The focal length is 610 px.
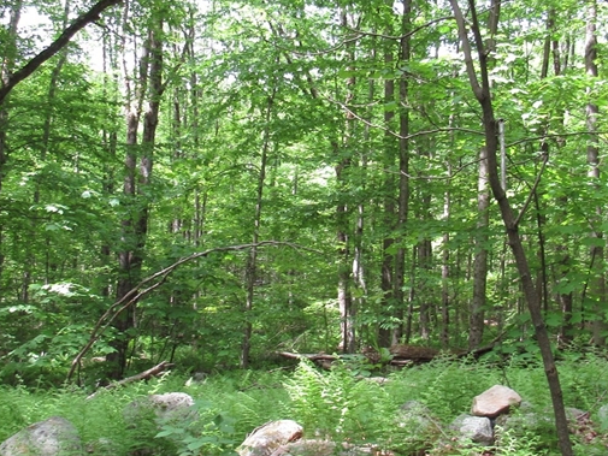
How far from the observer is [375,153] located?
10.1 m

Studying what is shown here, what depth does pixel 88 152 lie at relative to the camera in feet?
34.9

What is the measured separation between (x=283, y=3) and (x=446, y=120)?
3061 mm

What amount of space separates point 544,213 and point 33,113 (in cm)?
790

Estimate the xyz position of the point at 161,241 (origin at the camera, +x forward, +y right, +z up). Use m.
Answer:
(12.38, -2.79, -0.28)

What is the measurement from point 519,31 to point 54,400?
38.1ft

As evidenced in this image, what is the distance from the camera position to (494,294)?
16.0m

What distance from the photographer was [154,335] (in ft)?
41.1

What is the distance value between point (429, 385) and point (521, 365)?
169 centimetres

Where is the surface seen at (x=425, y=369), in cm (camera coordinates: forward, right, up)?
(628, 129, -150)

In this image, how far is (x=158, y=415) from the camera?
436cm

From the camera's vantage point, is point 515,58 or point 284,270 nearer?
point 515,58

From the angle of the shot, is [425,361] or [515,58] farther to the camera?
[425,361]

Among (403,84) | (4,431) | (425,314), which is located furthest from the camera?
(425,314)

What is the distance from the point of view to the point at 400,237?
889cm

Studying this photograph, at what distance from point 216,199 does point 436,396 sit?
8.34 meters

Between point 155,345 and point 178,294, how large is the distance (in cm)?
265

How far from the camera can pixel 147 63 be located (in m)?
11.5

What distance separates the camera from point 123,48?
1413cm

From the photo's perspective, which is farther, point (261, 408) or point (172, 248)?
point (172, 248)

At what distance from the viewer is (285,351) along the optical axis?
11.0m

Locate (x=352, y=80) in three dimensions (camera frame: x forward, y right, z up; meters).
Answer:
(8.78, 0.71, 2.11)

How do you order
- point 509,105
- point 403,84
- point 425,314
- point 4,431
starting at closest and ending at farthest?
point 4,431, point 509,105, point 403,84, point 425,314
